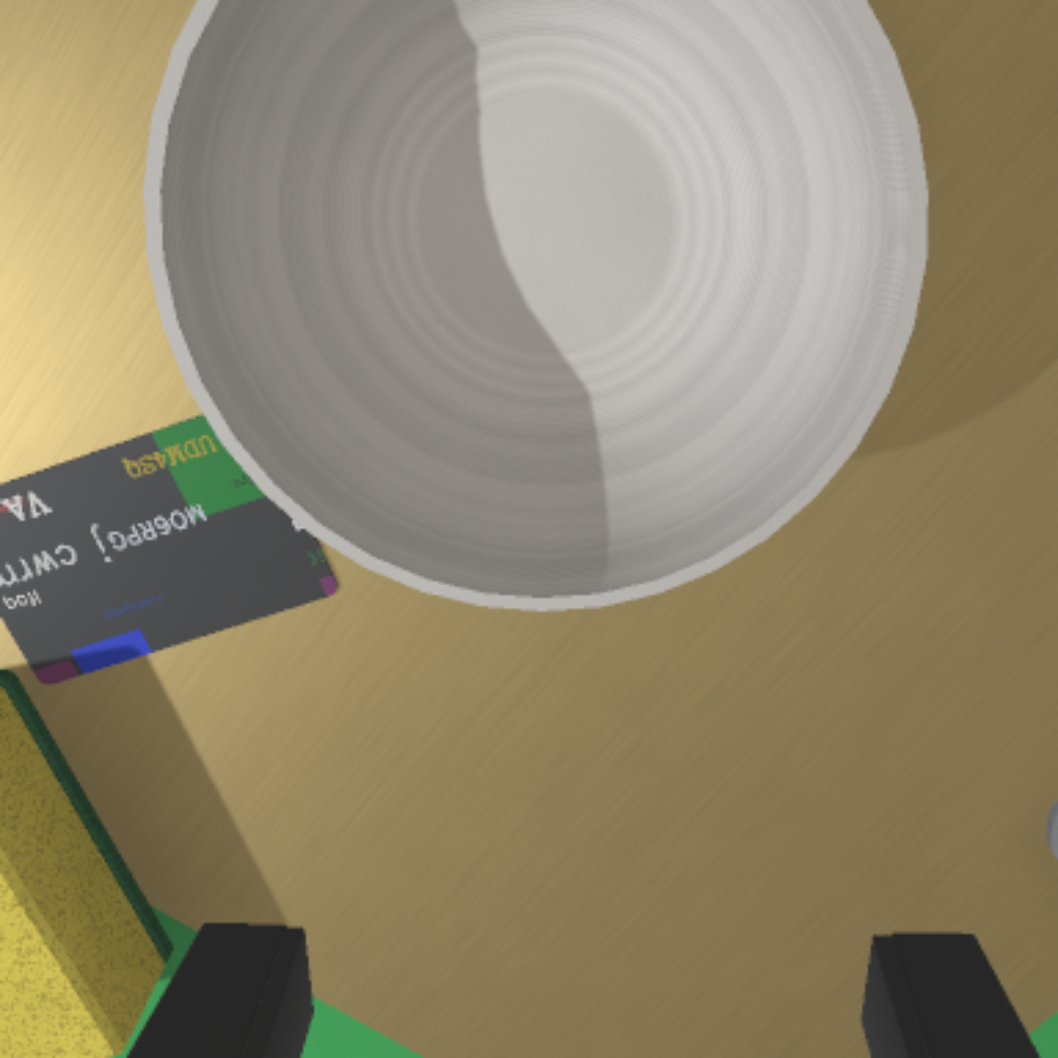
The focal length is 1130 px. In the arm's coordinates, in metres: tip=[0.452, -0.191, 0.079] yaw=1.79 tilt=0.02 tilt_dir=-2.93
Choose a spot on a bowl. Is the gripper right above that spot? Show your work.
Bowl: at (535, 274)
Spot straight below the gripper: (594, 503)
Error right in the picture: about -0.014 m
Error up in the picture: about 0.047 m
Picture right, in the arm's axes = (cos(yaw), sin(yaw)) = (cos(1.79), sin(1.79)) = (-0.217, 0.976)
Picture up, in the arm's axes = (-sin(yaw), cos(yaw)) = (-0.976, -0.217)
Move = error right * picture right + error up * picture up = -0.014 * (-0.217, 0.976) + 0.047 * (-0.976, -0.217) = (-0.043, -0.024) m
Target = tip + move = (0.452, -0.191) + (-0.043, -0.024) = (0.409, -0.215) m
Distance to move = sqrt((-0.043)^2 + (-0.024)^2) = 0.049 m
Lined up (within 0.02 m)? 0.049 >= 0.02, so no
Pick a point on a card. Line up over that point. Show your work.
Card: at (133, 552)
Spot straight below the gripper: (594, 503)
Error right in the picture: about -0.116 m
Error up in the picture: about -0.023 m
Picture right, in the arm's axes = (cos(yaw), sin(yaw)) = (cos(1.79), sin(1.79)) = (-0.217, 0.976)
Picture up, in the arm's axes = (-sin(yaw), cos(yaw)) = (-0.976, -0.217)
Move = error right * picture right + error up * picture up = -0.116 * (-0.217, 0.976) + (-0.023) * (-0.976, -0.217) = (0.048, -0.108) m
Target = tip + move = (0.452, -0.191) + (0.048, -0.108) = (0.500, -0.299) m
Distance to move = sqrt(0.048^2 + (-0.108)^2) = 0.118 m
Already lined up (within 0.02 m)? 0.118 >= 0.02, so no
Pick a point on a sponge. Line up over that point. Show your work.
Sponge: at (6, 888)
Spot straight below the gripper: (594, 503)
Error right in the picture: about -0.142 m
Error up in the picture: about -0.096 m
Picture right, in the arm's axes = (cos(yaw), sin(yaw)) = (cos(1.79), sin(1.79)) = (-0.217, 0.976)
Picture up, in the arm's axes = (-sin(yaw), cos(yaw)) = (-0.976, -0.217)
Move = error right * picture right + error up * picture up = -0.142 * (-0.217, 0.976) + (-0.096) * (-0.976, -0.217) = (0.125, -0.118) m
Target = tip + move = (0.452, -0.191) + (0.125, -0.118) = (0.577, -0.309) m
Distance to move = sqrt(0.125^2 + (-0.118)^2) = 0.172 m
Already lined up (within 0.02 m)? 0.172 >= 0.02, so no
